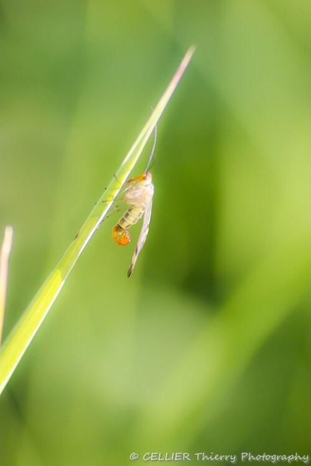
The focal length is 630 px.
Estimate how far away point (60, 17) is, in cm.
10.2
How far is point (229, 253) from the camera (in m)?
0.10
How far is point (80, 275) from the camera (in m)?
0.10
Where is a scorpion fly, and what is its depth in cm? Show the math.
Position in the image: (137, 209)
Edge pixels: (128, 276), (155, 126)
Size in pixels = sqrt((155 - 128)^2 + (276 - 126)^2) = 152 px
Real size: about 2.3 cm
Distance from the camera = focal length * real size / size in pixels = 630 * 2.3 / 152 = 9.5 cm
